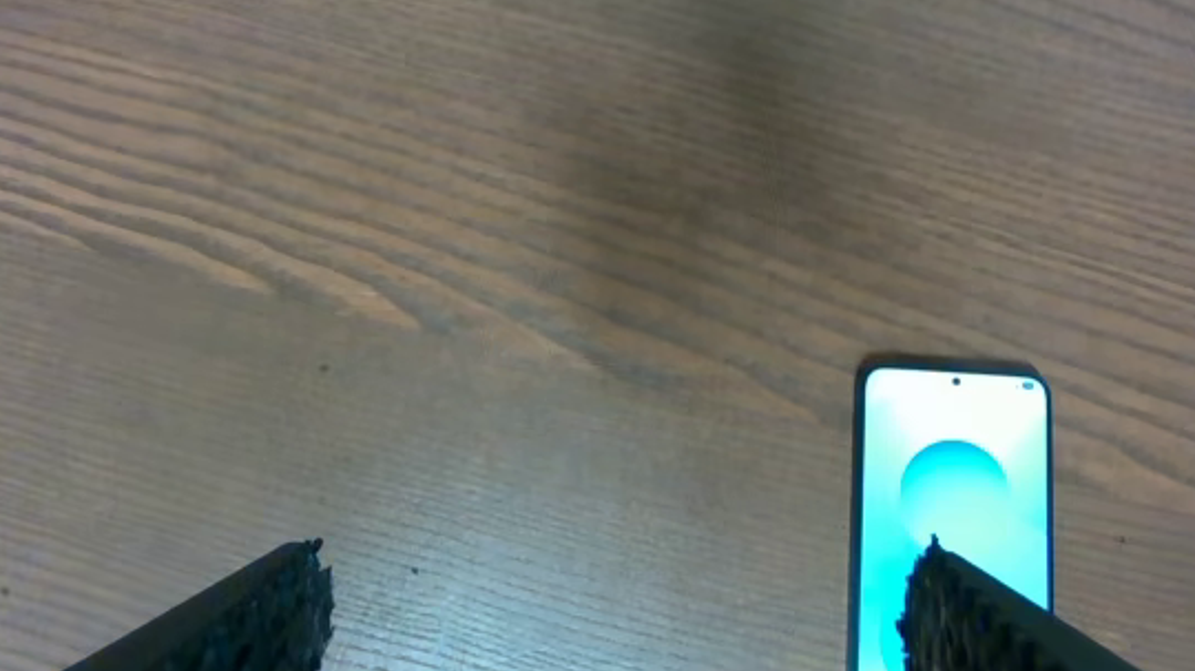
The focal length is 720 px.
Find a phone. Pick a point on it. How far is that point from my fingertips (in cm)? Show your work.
Where the fingertips would meet: pixel (614, 588), depth ≈ 9.5 cm
Phone: pixel (950, 413), depth ≈ 28.2 cm
Forward = object depth - fingertip depth = 28.2 - 9.5 = 18.7 cm
Right of the fingertips ≈ 13.0 cm
Down from the fingertips ≈ -0.3 cm
Straight-line distance = √(forward² + right² + down²) = √(18.7² + 13.0² + (-0.3)²) = 22.8 cm
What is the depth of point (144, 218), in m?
0.291
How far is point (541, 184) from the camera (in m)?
0.299
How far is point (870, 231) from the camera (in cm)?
30.0
